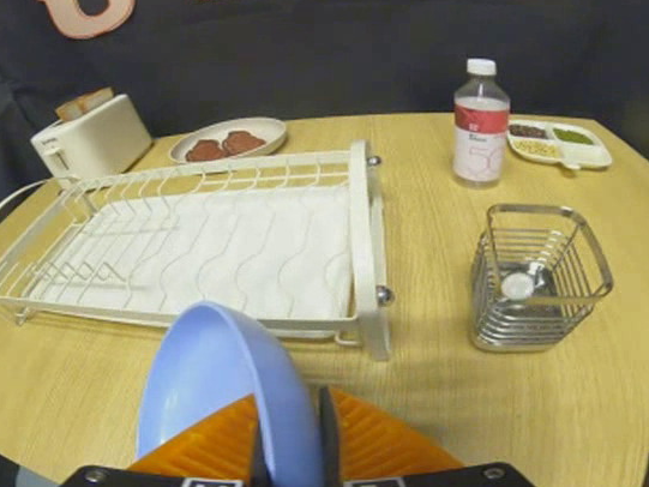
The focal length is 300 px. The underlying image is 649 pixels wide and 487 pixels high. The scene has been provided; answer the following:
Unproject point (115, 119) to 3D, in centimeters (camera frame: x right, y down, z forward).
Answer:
(-40.6, -28.0, 51.1)

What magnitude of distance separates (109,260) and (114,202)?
0.570 ft

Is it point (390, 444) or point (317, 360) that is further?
point (317, 360)

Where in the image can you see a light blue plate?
[216, 383]

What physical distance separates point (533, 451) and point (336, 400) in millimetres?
182

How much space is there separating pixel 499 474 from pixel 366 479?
3.9 centimetres

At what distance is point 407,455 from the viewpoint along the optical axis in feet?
0.259

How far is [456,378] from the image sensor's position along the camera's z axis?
21.4cm

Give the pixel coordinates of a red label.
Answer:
[480,125]

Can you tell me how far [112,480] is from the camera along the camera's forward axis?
1.97 inches

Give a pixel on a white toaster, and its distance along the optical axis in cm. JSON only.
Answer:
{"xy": [92, 137], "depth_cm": 46.8}

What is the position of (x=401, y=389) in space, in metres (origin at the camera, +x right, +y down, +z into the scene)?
(0.063, 0.111, 0.214)

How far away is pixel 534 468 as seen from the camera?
0.152 m

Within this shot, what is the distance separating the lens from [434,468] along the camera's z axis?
0.071 m

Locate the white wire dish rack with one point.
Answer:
(204, 245)

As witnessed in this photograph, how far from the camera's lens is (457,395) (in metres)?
0.204

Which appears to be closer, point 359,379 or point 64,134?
point 359,379

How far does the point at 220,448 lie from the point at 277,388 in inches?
1.16

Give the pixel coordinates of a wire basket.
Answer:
[540, 275]

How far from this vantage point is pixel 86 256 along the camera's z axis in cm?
37.9

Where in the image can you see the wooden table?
(648,389)

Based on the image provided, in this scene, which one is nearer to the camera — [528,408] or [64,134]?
[528,408]

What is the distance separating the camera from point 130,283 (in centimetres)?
32.3
